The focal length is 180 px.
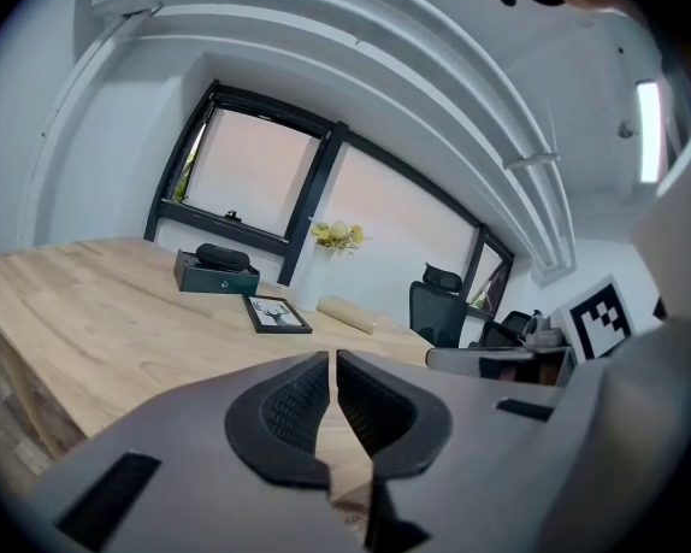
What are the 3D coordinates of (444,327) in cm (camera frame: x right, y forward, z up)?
(66.4, 112.7, -34.0)

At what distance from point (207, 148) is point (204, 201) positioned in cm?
36.1

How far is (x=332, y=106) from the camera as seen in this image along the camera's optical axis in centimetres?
81.7

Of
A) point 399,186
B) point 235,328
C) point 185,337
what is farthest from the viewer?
point 399,186

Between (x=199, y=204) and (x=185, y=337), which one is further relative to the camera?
(x=199, y=204)

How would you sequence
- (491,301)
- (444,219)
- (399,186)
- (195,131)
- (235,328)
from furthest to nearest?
(491,301) > (444,219) > (399,186) > (195,131) > (235,328)

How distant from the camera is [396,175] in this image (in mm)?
1242

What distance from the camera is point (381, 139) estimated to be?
101.9cm

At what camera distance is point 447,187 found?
1304 millimetres

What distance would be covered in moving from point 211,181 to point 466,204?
2.026 meters

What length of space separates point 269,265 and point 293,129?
876 millimetres

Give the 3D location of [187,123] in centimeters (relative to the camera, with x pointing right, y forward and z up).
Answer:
(-90.7, 62.2, 88.6)

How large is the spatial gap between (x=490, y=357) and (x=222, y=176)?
140.7 cm

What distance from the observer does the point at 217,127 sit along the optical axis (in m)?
0.803

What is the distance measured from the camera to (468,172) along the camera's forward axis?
1.088 metres

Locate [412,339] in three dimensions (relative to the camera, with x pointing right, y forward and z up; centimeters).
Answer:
(27.8, 71.8, -26.0)

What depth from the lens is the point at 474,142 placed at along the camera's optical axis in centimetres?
90.1

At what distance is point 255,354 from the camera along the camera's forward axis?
0.980 feet

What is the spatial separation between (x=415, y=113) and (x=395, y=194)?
57.2 centimetres

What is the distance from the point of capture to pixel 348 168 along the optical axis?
1.116m

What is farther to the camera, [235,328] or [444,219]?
[444,219]

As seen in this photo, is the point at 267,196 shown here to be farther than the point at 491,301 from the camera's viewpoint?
No

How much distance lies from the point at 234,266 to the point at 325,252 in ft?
0.952
